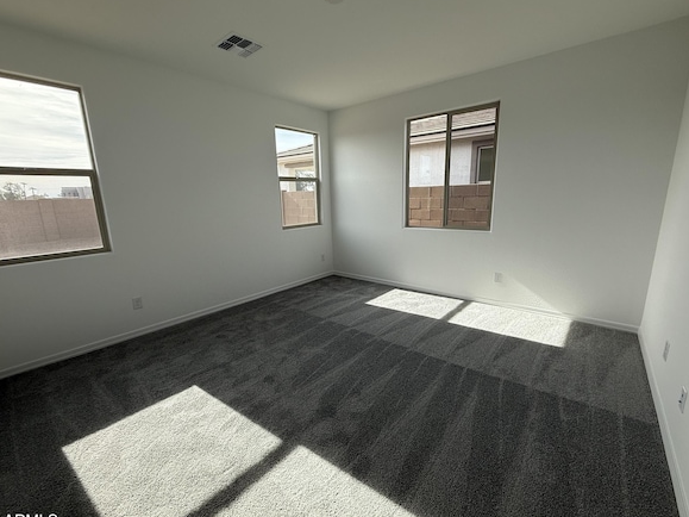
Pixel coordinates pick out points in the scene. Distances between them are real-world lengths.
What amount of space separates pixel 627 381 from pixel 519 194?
197cm

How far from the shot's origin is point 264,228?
167 inches

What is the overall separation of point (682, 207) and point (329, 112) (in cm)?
427

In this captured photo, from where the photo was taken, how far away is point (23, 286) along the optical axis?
2.50 m

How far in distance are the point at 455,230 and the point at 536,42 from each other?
1.99 meters

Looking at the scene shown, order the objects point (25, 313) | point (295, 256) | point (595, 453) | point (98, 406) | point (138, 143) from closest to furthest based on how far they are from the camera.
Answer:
point (595, 453), point (98, 406), point (25, 313), point (138, 143), point (295, 256)

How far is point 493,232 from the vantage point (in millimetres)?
3633

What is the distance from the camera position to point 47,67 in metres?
2.46

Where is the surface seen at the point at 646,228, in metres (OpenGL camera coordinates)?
(2.74, 0.27, -2.81)

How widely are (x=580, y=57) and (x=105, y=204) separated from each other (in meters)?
4.63

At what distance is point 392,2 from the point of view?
2.16m

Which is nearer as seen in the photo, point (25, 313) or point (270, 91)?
point (25, 313)

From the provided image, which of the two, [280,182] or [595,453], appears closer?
[595,453]

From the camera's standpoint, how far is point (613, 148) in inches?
112

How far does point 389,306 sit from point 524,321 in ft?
4.84

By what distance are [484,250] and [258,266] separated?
2945 millimetres

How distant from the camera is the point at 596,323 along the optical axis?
125 inches

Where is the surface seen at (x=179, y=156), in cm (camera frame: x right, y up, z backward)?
(-177, 109, -329)

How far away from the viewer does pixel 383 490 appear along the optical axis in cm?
146

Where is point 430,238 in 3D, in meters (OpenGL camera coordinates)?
(1.17, 0.27, -4.19)

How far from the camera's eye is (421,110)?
13.0 feet

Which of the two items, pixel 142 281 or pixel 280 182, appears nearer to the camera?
pixel 142 281

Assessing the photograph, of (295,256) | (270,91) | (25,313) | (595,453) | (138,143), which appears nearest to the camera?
(595,453)
